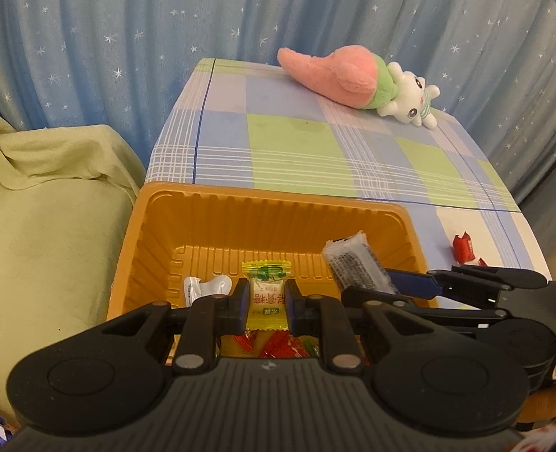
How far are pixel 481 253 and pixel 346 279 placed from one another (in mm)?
346

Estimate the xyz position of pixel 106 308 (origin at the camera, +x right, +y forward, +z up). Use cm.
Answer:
(-41.3, 53.0, -20.3)

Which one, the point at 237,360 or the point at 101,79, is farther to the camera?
the point at 101,79

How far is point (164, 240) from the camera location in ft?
0.786

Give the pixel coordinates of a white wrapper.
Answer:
(207, 287)

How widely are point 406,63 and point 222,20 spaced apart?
561mm

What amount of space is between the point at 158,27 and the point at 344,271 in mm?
717

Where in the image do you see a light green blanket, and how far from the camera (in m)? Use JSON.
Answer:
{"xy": [52, 221], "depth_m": 0.570}

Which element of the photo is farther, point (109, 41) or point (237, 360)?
point (109, 41)

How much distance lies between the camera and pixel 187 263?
25.4cm

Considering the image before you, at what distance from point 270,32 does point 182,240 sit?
595 millimetres

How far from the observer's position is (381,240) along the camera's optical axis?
11.09 inches

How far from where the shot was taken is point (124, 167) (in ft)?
2.182

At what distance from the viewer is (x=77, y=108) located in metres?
0.648

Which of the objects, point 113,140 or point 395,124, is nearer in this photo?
point 395,124

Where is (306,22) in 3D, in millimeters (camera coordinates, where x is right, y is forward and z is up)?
(83, 572, 551)

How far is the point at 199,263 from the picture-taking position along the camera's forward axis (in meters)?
0.257

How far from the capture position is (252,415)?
44 mm

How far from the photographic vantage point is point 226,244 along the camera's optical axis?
10.58 inches

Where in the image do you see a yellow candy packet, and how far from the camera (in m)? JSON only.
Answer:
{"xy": [266, 292], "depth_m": 0.149}

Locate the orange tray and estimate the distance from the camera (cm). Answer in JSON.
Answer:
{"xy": [150, 240], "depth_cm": 21.1}
